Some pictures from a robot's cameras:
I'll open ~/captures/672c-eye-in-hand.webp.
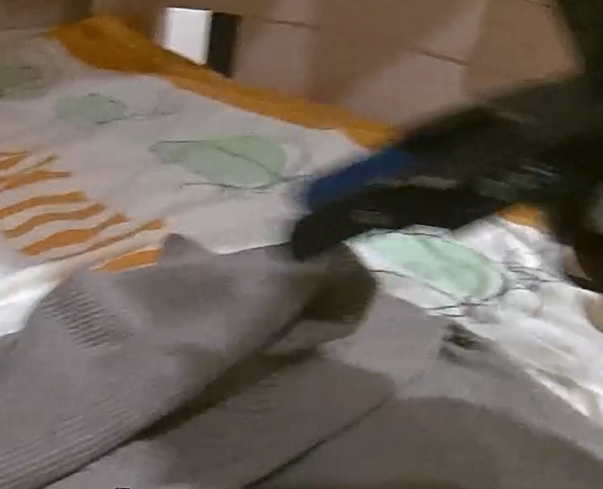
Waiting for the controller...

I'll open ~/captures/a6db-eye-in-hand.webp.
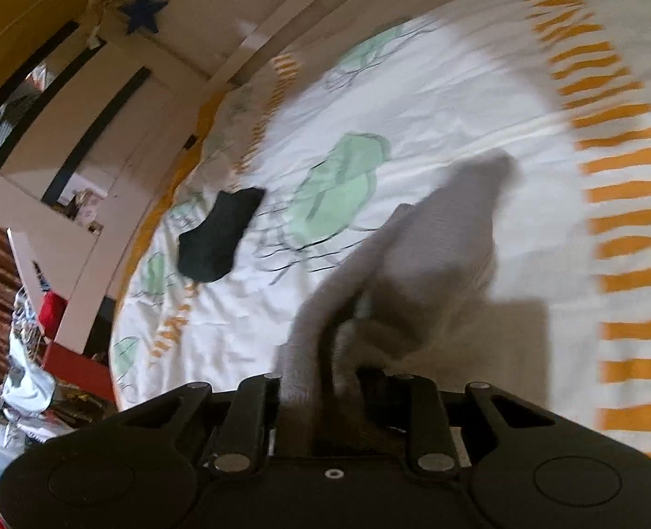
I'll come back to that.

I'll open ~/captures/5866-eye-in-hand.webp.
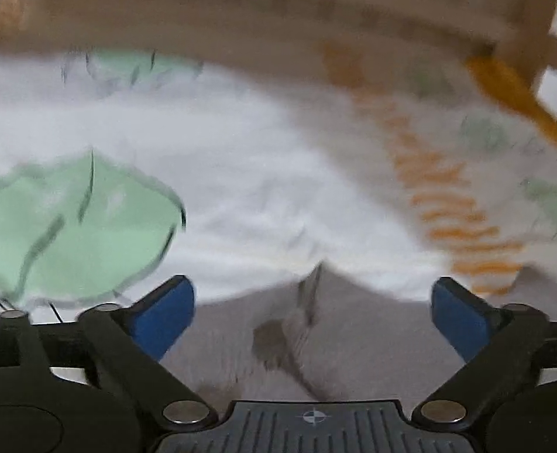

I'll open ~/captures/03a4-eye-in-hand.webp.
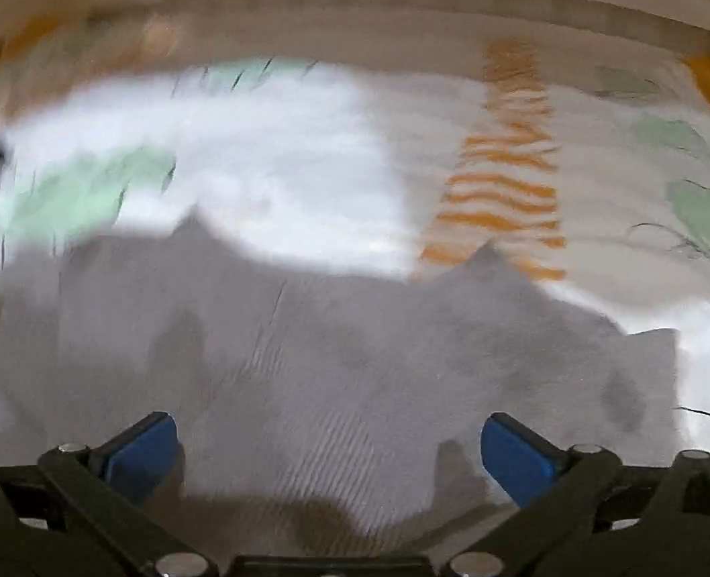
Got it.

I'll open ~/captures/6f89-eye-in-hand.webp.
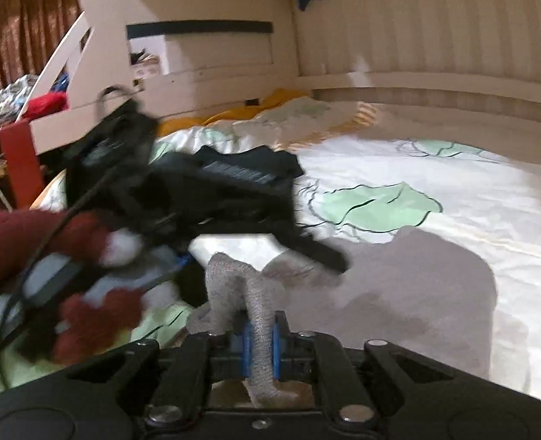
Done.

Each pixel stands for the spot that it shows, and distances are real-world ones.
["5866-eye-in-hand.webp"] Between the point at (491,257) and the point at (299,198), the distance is 21.9 centimeters.
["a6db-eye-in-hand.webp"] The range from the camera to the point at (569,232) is 22.5 centimeters.
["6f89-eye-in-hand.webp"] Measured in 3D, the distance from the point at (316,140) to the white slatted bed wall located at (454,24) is 74.5 centimeters.
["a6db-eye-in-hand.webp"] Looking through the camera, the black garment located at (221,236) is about 71.3 centimeters away.
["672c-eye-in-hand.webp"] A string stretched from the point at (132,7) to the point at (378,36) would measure 59.9 centimeters.
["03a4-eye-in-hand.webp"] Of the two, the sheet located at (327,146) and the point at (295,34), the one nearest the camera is the sheet located at (327,146).
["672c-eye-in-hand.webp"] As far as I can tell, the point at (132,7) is 123.9 centimeters from the camera.
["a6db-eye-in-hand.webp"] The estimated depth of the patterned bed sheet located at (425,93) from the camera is 47.6 centimeters.
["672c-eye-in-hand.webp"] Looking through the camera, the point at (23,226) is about 45.5 centimeters away.
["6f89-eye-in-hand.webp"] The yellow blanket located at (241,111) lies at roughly 126.0 centimeters from the camera.
